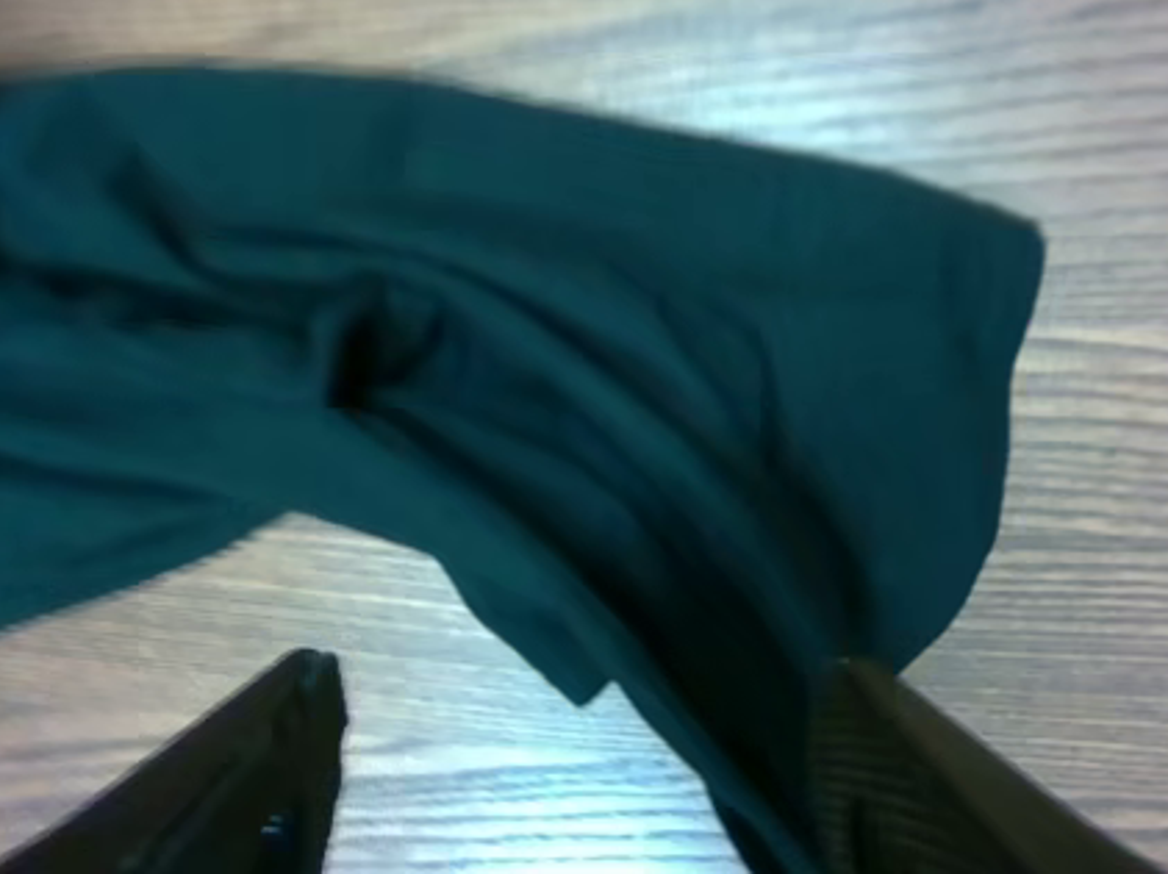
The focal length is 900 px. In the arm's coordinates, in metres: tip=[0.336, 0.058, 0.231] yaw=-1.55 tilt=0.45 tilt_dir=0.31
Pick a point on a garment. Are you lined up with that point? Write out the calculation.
Garment: at (567, 345)
Where the gripper would land: (665, 470)
Offset right in the picture: about -0.036 m
Offset up in the picture: about 0.044 m
Picture right, in the arm's axes = (cos(yaw), sin(yaw)) = (cos(-1.55), sin(-1.55)) = (0.021, -1.000)
Picture up, in the arm's axes = (-sin(yaw), cos(yaw)) = (1.000, 0.021)
Move = offset right * picture right + offset up * picture up = -0.036 * (0.021, -1.000) + 0.044 * (1.000, 0.021) = (0.043, 0.037) m
Target = tip + move = (0.336, 0.058) + (0.043, 0.037) = (0.379, 0.095) m
Distance to move = sqrt(0.043^2 + 0.037^2) = 0.057 m
Lined up (within 0.02 m)? 0.057 >= 0.02, so no
